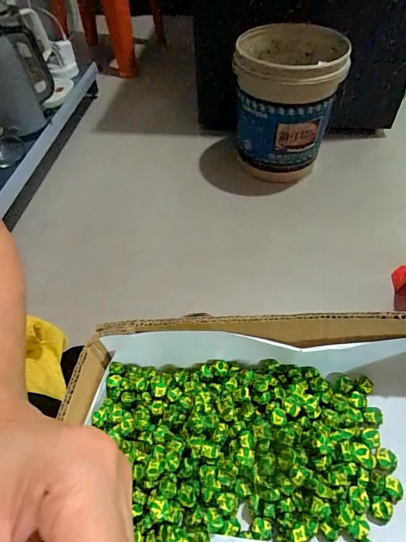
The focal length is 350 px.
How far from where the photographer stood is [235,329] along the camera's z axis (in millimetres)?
261

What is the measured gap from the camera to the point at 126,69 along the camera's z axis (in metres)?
1.619

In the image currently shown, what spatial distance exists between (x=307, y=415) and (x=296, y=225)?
0.834 metres

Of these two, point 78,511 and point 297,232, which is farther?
point 297,232

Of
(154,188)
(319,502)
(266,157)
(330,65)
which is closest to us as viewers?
(319,502)

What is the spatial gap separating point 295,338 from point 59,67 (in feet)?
4.537

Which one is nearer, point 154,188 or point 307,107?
point 307,107

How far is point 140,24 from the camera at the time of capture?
1481mm

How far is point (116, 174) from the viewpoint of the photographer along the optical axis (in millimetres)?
1128

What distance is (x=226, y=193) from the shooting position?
1013 millimetres

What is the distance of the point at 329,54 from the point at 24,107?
0.801 metres

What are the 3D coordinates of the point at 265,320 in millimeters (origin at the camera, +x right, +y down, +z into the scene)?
(44, 36, 253)

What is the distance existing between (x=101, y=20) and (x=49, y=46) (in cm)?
50.8

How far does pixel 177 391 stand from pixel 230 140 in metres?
0.917

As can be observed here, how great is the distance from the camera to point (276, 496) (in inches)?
8.56

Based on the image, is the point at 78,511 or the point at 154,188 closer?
the point at 78,511

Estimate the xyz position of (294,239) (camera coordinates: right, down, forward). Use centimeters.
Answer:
(27.0, -9.2, 104.5)

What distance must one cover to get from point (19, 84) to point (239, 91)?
588 mm

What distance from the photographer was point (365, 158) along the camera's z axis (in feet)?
3.482

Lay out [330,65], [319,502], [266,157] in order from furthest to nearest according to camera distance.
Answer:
[266,157]
[330,65]
[319,502]

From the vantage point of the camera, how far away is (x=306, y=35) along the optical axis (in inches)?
32.08

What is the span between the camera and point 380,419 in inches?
9.61

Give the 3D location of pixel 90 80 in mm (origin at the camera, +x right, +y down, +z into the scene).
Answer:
(-431, -727, 1353)
